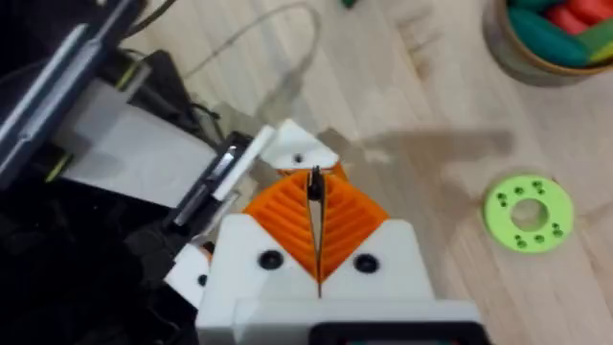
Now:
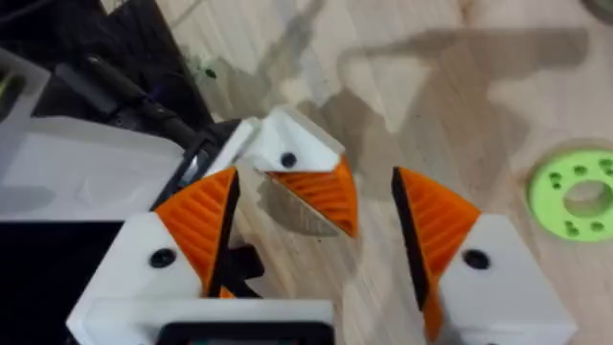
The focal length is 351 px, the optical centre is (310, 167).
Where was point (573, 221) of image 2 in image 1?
[520, 235]
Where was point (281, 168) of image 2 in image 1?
[291, 165]
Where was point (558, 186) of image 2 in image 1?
[505, 204]
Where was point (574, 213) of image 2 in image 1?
[520, 228]
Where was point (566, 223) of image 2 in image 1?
[516, 237]
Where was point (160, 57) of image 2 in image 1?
[171, 100]
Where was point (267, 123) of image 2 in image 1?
[281, 132]
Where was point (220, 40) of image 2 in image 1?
[226, 88]
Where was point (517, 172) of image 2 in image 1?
[473, 196]
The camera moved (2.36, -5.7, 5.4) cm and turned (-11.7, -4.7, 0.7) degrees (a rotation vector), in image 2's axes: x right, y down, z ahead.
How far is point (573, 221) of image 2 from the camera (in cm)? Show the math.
Match in image 1: (520, 235)
Lens distortion: small
With the camera's turn undone = (520, 235) rotated by (11.7, 4.7, -0.7) degrees = (557, 161)
Shift in y = 161 - 221 = -60 px
Pixels from centre = 161 - 167 = -6 px
Depth = (focal length * move down - pixels from centre * move ahead) / shift = (351 * (-5.7) - (-6) * 5.4) / (-60) = (-2000.7 - (-32.4)) / (-60) = -1968.3 / (-60) = 32.8 cm
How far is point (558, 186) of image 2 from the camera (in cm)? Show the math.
Match in image 1: (505, 204)
Lens distortion: small
With the camera's turn undone = (505, 204) rotated by (11.7, 4.7, -0.7) degrees = (545, 129)
Shift in y = 129 - 186 = -57 px
Pixels from centre = 129 - 167 = -38 px
Depth = (focal length * move down - pixels from centre * move ahead) / shift = (351 * (-5.7) - (-38) * 5.4) / (-57) = (-2000.7 - (-205.2)) / (-57) = -1795.5 / (-57) = 31.5 cm
